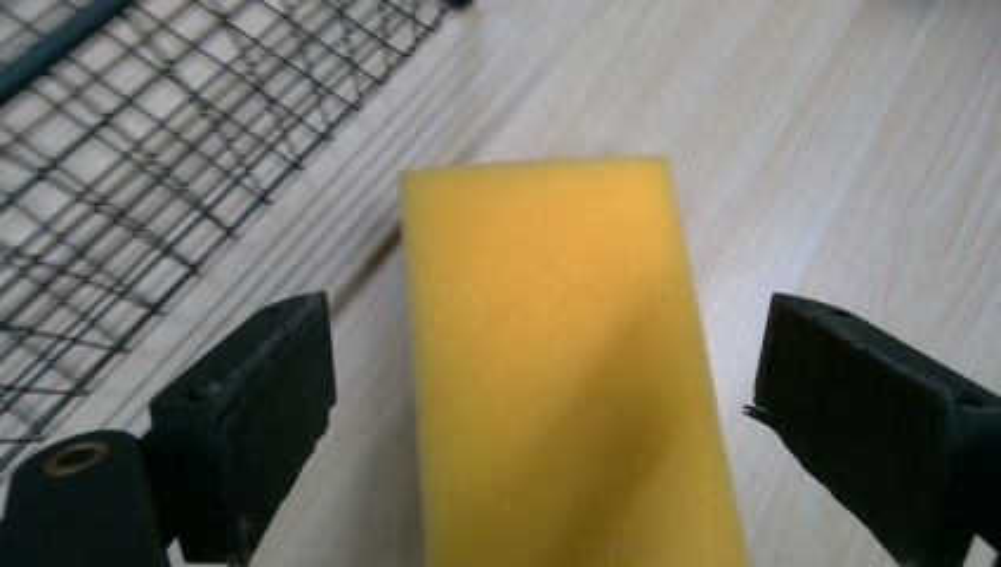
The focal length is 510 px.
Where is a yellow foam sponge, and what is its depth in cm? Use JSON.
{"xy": [574, 476], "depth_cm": 11.0}
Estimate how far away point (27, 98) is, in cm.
14.8
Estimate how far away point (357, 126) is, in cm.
15.9
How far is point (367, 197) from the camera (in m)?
0.154
